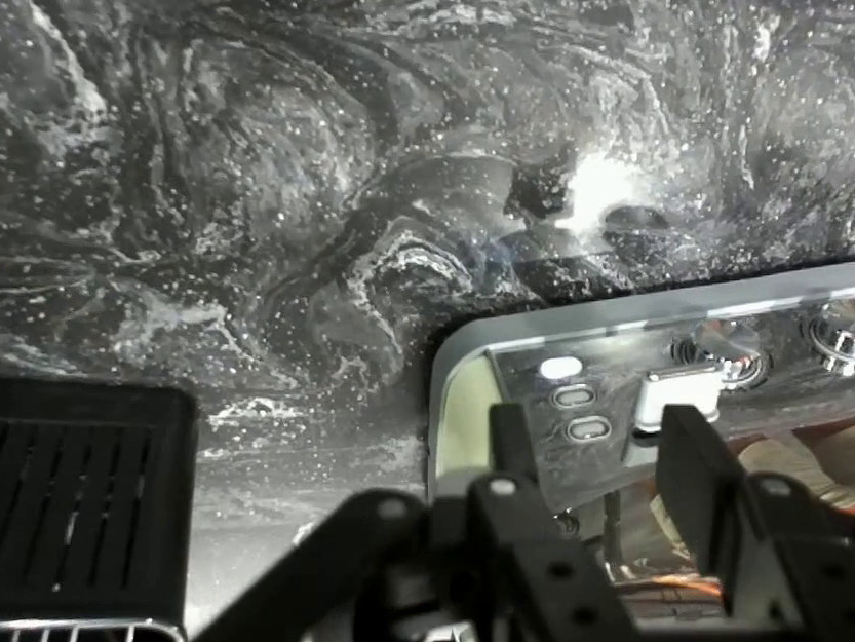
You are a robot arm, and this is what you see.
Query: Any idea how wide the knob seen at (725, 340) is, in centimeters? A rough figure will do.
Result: Close to 2 cm.
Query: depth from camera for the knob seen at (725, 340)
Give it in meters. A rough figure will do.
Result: Roughly 0.29 m.
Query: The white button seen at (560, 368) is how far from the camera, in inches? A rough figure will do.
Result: Around 12 in.
